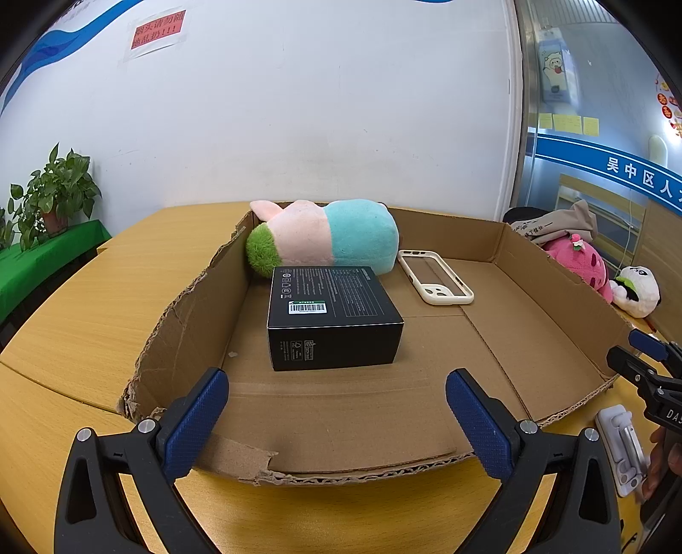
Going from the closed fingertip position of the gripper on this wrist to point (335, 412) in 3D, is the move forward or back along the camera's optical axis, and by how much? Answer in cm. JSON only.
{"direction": "forward", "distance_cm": 3.7}

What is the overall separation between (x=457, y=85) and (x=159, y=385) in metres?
1.095

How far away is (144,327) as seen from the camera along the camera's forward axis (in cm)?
22.9

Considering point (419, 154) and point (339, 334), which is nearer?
point (339, 334)

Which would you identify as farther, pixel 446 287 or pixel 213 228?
pixel 213 228

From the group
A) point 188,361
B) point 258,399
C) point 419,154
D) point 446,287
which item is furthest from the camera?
point 419,154

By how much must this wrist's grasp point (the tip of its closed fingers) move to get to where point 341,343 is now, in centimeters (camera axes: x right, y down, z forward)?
(0.3, 0.1, 5.7)

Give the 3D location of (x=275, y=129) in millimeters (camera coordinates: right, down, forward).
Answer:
(-196, -519, 694)

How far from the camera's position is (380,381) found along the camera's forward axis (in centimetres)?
19.5

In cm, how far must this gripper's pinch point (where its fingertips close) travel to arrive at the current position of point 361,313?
7.0

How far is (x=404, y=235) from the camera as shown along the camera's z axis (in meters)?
0.399

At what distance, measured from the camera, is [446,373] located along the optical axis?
206 millimetres

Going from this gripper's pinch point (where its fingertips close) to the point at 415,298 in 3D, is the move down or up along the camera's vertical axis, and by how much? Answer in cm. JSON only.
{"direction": "up", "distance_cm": 2.9}

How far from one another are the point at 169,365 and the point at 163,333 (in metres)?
0.018

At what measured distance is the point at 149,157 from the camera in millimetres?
650

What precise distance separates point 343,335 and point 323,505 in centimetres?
11.6

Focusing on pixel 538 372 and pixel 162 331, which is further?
pixel 538 372

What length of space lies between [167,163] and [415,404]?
971mm

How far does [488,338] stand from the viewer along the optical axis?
249 millimetres

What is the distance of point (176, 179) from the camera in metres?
0.717

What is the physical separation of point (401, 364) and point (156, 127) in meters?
0.997

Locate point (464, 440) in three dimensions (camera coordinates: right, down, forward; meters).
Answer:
(0.089, 0.103, 0.147)

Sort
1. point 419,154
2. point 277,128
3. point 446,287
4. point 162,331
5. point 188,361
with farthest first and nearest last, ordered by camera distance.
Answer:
point 419,154
point 277,128
point 446,287
point 188,361
point 162,331

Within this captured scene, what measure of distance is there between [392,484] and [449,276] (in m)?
0.305

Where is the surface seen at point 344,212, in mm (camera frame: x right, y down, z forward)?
(8, -92, 288)

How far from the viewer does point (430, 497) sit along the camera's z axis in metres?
0.119

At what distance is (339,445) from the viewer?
14.4 centimetres
